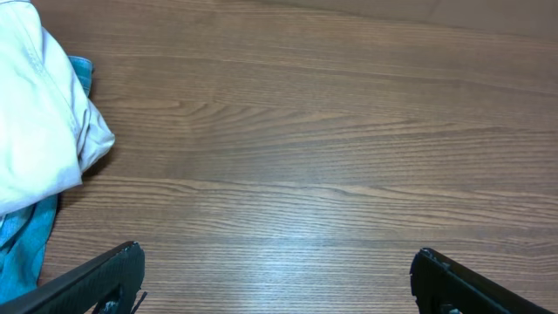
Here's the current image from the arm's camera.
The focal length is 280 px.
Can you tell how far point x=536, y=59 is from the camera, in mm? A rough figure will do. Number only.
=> 585
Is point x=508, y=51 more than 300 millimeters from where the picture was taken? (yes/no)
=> yes
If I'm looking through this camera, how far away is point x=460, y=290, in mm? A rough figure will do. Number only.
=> 71
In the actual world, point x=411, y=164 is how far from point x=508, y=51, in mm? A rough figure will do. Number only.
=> 401
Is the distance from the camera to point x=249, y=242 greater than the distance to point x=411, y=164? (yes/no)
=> no
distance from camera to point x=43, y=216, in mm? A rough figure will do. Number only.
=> 300
